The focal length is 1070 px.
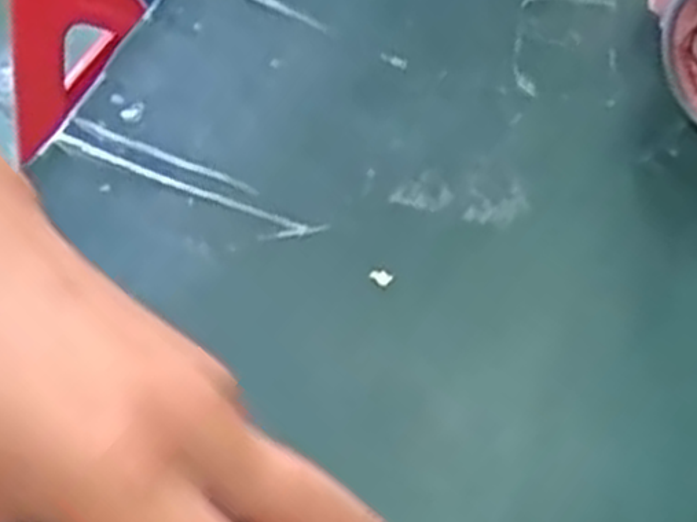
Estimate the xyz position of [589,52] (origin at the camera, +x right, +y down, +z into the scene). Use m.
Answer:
(0.082, -0.071, 0.377)

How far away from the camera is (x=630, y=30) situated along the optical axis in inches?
14.98

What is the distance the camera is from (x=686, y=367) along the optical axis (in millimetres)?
305

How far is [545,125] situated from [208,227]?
11.6 cm

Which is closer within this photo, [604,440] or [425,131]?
[604,440]

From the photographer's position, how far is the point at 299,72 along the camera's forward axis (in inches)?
13.71

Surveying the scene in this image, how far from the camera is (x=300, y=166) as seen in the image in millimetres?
326

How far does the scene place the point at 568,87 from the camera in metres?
0.36

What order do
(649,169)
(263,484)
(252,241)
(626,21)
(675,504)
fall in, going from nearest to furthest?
1. (263,484)
2. (675,504)
3. (252,241)
4. (649,169)
5. (626,21)

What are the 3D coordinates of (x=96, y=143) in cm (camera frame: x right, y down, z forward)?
(-7.7, -3.6, 32.7)

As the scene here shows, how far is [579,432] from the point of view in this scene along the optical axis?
0.29 m

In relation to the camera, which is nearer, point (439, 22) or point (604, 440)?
point (604, 440)

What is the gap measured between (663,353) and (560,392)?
1.34 inches

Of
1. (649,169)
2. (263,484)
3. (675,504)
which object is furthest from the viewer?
(649,169)

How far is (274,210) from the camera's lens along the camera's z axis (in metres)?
0.32

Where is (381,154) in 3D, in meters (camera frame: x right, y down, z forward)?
(0.010, -0.032, 0.331)

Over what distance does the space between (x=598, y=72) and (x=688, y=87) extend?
0.103 feet

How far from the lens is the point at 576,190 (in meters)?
0.33

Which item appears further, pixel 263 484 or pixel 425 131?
pixel 425 131

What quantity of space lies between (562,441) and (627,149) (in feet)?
0.36

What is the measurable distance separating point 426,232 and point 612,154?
7.2cm

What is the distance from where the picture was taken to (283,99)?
1.126 feet

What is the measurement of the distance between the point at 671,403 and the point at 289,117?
0.469 feet
